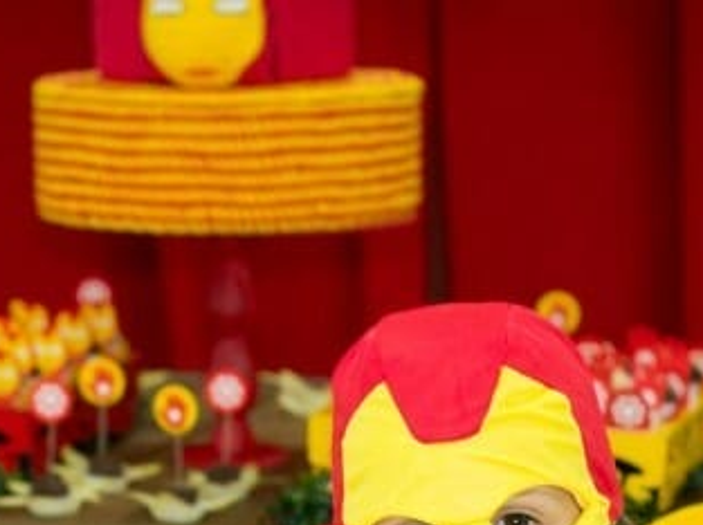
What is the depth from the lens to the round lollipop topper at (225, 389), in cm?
337.1
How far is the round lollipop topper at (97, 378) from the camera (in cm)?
339.3
